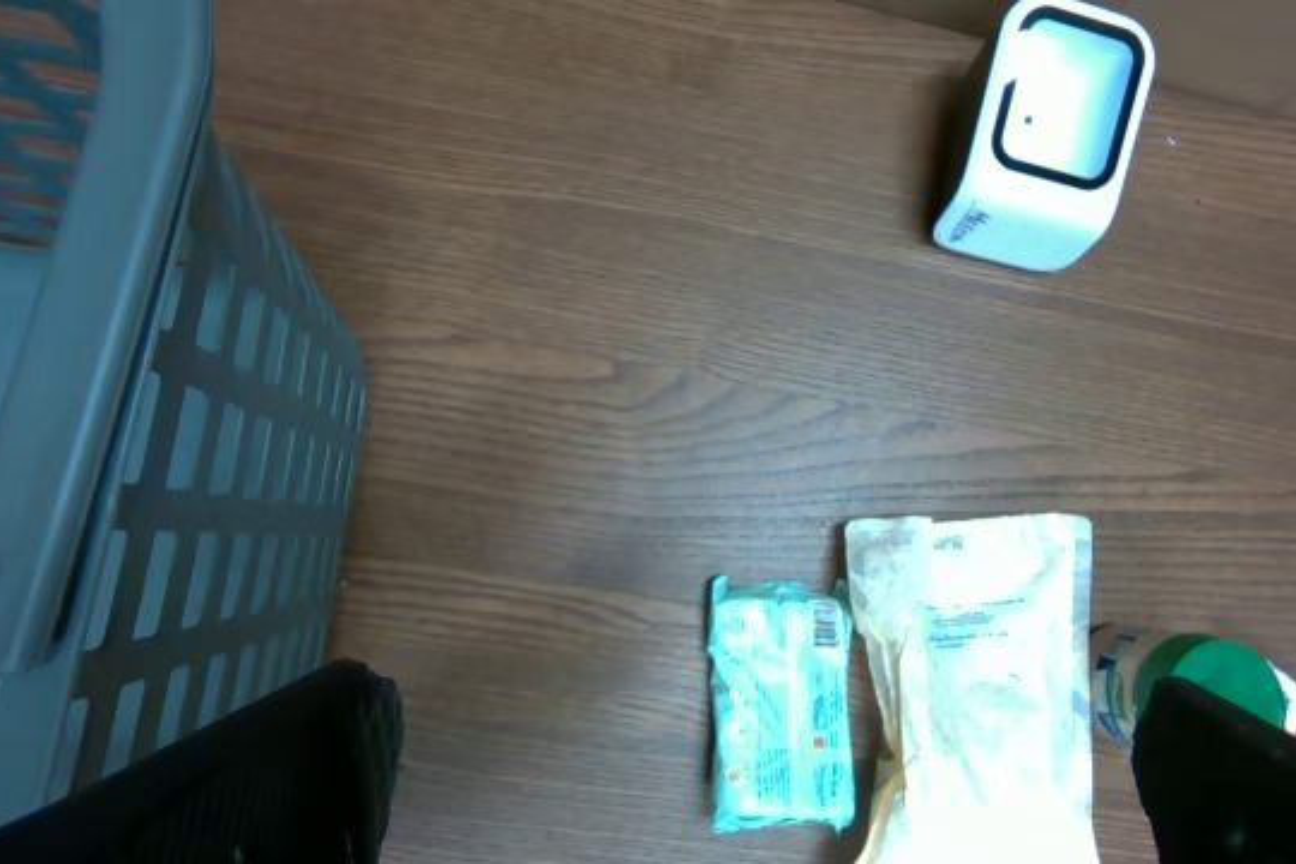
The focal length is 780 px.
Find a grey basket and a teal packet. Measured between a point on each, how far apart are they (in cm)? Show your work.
Grey basket: at (178, 363), depth ≈ 18.3 cm
Teal packet: at (783, 627), depth ≈ 40.3 cm
Difference across the image ≈ 19.0 cm
Depth difference = 40.3 - 18.3 = 22.0 cm
Total distance = √(difference across the image² + depth difference²) = √(19.0² + 22.0²) = 29.1 cm
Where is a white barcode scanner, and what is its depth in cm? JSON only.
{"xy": [1059, 80], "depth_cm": 41.4}
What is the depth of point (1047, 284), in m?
0.483
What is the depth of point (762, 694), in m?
0.396
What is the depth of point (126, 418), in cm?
13.8
